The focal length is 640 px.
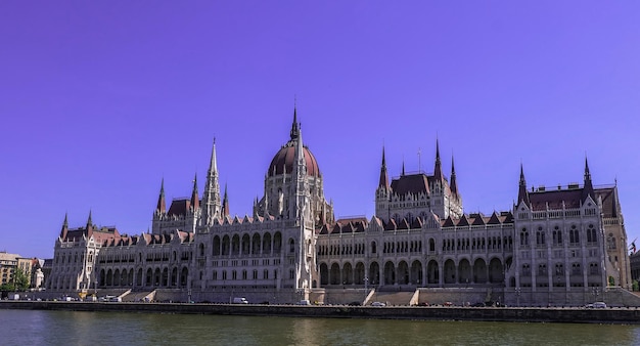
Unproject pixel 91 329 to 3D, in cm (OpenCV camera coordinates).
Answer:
(-2553, 1742, 7175)

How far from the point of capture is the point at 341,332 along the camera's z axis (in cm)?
6669

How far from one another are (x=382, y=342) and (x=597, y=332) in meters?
23.2

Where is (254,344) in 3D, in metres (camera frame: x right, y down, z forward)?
(-5.71, 14.82, 55.56)

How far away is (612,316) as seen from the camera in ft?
241

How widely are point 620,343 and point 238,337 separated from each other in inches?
1343

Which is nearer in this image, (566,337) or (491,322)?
(566,337)

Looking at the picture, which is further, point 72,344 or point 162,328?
point 162,328

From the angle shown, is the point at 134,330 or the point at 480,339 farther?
the point at 134,330

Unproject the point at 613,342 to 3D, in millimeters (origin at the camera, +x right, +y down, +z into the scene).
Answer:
(25186, 14499, 55031)

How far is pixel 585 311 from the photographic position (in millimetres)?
75000

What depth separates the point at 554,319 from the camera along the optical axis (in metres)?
75.9

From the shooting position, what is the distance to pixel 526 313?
77.4m

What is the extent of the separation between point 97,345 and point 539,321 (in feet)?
164

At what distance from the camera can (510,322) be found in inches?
3022

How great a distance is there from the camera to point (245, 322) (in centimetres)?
7975

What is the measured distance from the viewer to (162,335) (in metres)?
64.2

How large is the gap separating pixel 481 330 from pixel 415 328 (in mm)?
7108

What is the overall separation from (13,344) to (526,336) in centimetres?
4700

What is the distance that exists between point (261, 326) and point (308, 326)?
5484mm

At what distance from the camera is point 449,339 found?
58.9 metres
